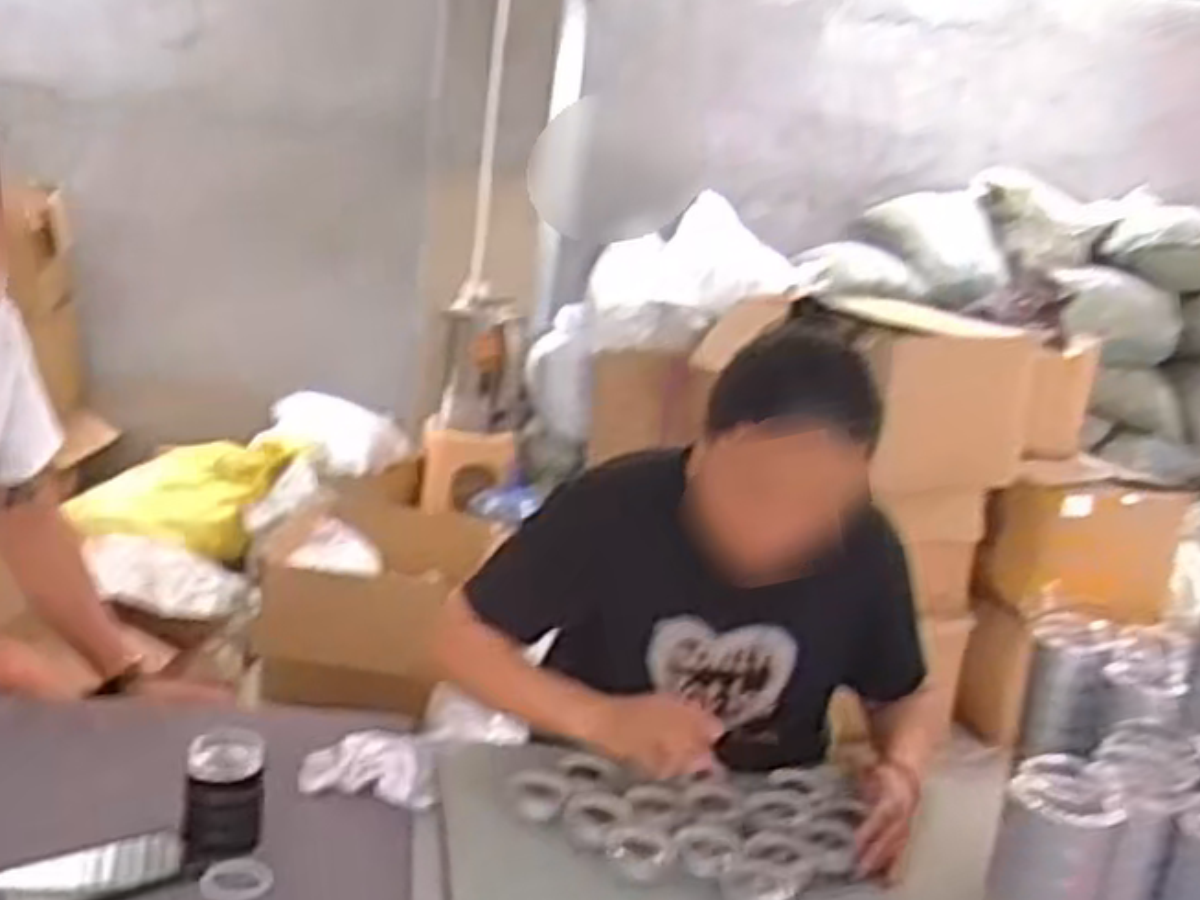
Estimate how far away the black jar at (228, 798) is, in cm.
114.1
